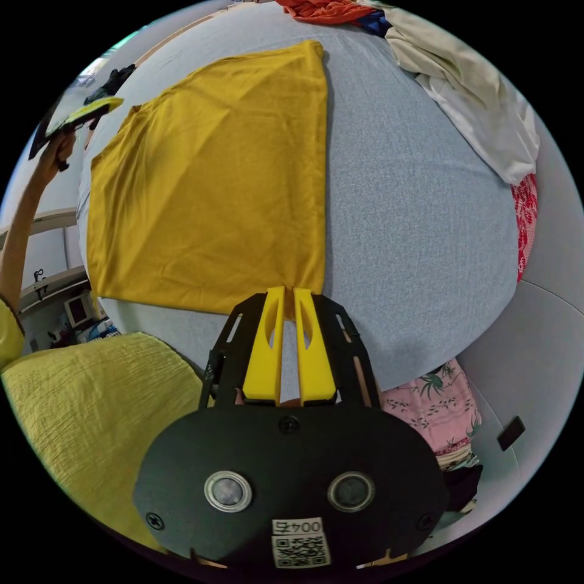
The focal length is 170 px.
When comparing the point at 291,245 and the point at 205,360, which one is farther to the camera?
the point at 205,360

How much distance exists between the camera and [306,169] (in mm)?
167

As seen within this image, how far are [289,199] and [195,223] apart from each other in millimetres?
138

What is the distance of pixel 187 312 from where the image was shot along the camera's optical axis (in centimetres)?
27.7

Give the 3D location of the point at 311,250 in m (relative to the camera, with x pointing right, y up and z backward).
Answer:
(0.021, 0.053, -0.193)

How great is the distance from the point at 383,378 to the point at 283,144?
15.04 inches

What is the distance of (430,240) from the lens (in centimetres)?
17.7

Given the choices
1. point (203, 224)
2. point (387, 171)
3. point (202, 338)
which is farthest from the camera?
point (202, 338)

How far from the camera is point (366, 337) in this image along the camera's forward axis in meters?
0.23

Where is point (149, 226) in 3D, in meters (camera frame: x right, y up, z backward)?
(-0.249, 0.120, -0.216)

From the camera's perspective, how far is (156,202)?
204 mm

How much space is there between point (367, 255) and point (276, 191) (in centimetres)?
13.7

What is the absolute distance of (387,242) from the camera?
0.626ft

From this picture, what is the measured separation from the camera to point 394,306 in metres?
0.21

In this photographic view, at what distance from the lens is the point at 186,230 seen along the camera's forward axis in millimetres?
211

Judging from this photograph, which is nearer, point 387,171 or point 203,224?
point 387,171

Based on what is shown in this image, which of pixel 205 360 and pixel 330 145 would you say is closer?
pixel 330 145

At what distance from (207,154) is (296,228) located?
17.3cm

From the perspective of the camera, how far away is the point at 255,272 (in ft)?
0.72

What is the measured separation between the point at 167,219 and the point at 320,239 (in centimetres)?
23.7

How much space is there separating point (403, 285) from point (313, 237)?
139mm

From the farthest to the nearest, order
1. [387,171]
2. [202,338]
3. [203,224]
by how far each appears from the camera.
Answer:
[202,338] → [203,224] → [387,171]

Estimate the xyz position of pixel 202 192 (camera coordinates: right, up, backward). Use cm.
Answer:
(-12.5, 14.3, -18.9)
